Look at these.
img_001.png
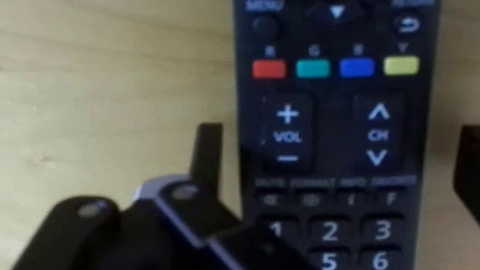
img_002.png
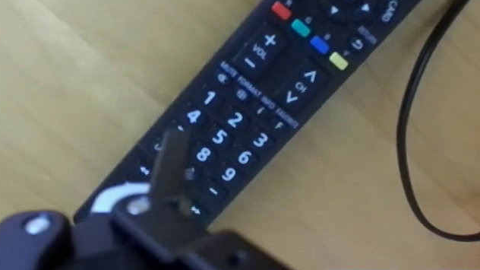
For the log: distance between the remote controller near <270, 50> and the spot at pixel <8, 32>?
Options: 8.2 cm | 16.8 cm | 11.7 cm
11.7 cm

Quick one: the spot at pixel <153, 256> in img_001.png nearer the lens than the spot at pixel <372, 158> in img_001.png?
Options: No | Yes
Yes

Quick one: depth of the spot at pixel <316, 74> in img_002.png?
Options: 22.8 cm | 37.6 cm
22.8 cm

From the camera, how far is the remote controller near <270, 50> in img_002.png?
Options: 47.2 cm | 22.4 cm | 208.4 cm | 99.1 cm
22.4 cm

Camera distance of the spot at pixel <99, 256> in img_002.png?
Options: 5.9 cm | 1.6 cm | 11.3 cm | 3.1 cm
11.3 cm

